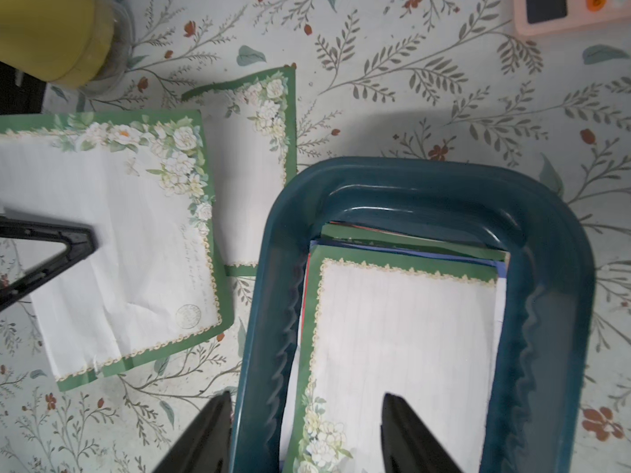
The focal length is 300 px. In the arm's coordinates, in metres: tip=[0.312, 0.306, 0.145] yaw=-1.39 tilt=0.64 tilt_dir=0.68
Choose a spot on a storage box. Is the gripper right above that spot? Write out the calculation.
Storage box: at (541, 304)
Going straight down, the gripper lands at: (370, 336)
Error right in the picture: about 0.095 m
Error up in the picture: about 0.025 m
Picture right, in the arm's axes = (cos(yaw), sin(yaw)) = (cos(-1.39), sin(-1.39)) = (0.180, -0.984)
Picture up, in the arm's axes = (-sin(yaw), cos(yaw)) = (0.984, 0.180)
Move = error right * picture right + error up * picture up = 0.095 * (0.180, -0.984) + 0.025 * (0.984, 0.180) = (0.042, -0.089) m
Target = tip + move = (0.312, 0.306) + (0.042, -0.089) = (0.354, 0.217) m
Length of the move = sqrt(0.042^2 + (-0.089)^2) = 0.098 m
Lined up (within 0.02 m)? 0.098 >= 0.02, so no
